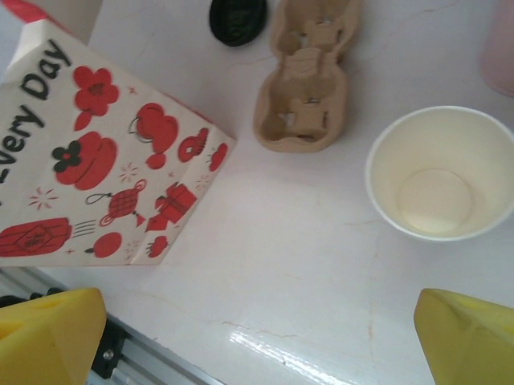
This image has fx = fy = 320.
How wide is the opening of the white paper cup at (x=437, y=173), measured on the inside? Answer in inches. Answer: 3.1 inches
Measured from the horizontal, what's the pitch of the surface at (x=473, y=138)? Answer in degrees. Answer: 80 degrees
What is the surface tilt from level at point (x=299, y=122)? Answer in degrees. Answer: 0 degrees
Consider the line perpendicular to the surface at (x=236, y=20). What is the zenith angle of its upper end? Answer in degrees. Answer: 9 degrees
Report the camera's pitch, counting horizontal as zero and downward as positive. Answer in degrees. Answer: 60 degrees
